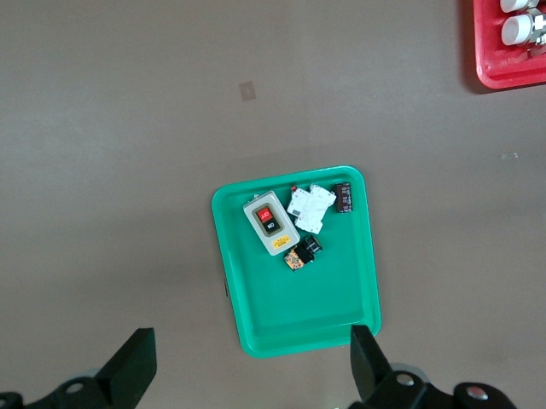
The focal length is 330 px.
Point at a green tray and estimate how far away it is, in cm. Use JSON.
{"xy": [288, 311], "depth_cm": 63.3}
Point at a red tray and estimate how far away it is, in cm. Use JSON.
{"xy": [503, 66], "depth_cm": 55.1}
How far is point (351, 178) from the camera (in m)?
0.58
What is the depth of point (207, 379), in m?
0.66
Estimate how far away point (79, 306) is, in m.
0.63
